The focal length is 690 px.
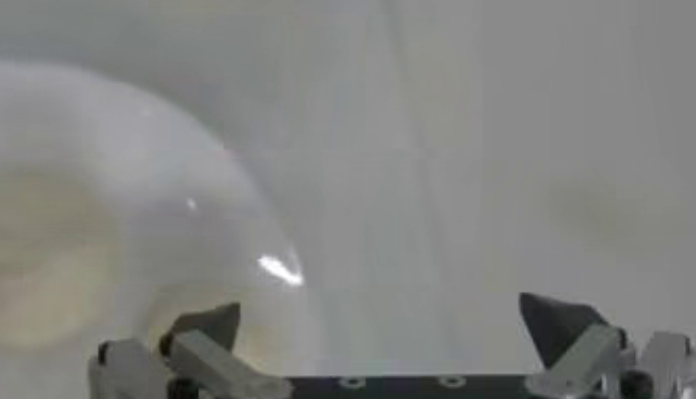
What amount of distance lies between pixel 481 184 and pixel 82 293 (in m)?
0.360

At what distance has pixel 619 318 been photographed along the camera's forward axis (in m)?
0.553

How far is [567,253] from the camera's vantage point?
57.0 cm

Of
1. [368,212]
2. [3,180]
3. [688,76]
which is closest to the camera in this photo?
[3,180]

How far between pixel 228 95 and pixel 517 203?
10.38 inches

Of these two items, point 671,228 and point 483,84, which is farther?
point 483,84

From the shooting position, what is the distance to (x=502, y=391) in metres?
0.167

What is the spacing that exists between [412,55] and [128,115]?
12.75 inches

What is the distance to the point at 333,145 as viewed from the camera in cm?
56.8

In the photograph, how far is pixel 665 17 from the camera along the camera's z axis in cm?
51.1

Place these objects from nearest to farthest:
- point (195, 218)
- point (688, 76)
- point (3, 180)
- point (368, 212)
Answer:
point (3, 180) < point (195, 218) < point (688, 76) < point (368, 212)

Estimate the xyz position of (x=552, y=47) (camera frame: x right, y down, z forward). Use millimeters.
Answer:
(169, -126, 560)

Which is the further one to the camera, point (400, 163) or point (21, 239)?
point (400, 163)

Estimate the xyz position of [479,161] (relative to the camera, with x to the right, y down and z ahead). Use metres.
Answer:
(0.116, -0.034, 0.605)

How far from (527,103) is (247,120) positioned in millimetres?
239

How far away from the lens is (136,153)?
37.9 cm

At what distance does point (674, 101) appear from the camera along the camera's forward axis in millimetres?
512

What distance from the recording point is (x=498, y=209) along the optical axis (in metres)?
0.599

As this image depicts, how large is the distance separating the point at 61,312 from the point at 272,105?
23.1 cm

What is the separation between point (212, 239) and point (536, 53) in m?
0.319

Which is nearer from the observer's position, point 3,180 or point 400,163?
point 3,180

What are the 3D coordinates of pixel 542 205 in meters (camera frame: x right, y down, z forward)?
(0.163, 0.005, 0.577)

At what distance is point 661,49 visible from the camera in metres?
0.515
